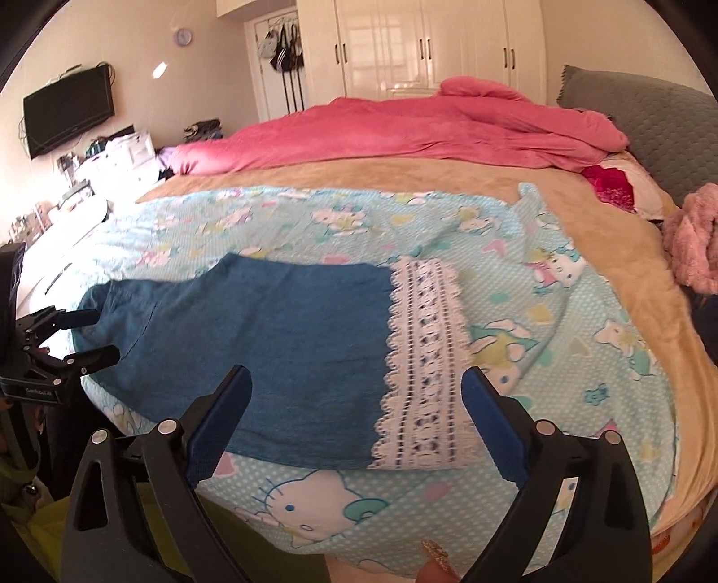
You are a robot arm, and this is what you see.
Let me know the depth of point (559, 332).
21.2cm.
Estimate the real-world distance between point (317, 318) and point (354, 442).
12.5cm.
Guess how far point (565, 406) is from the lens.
16.2cm.
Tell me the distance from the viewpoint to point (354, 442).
16.8cm.
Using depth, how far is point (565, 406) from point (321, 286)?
26.6cm.
